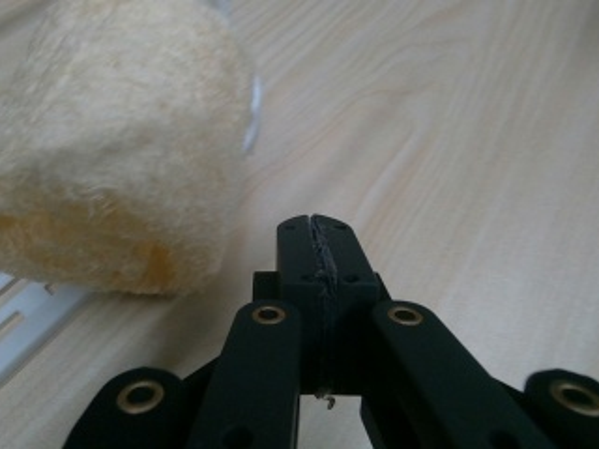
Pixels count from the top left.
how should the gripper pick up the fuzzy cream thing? gently, with a light squeeze
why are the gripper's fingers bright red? they aren't red, they're black
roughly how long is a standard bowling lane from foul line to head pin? it's about 60 feet, or a little over 18 metres.
Is the spot located at (103, 152) or point (394, 126) the nearer one? Answer in a sentence. Between point (394, 126) and the spot located at (103, 152), the nearer to the camera turns out to be the spot located at (103, 152).
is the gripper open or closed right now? it's closed, with the two fingertips pressed together.
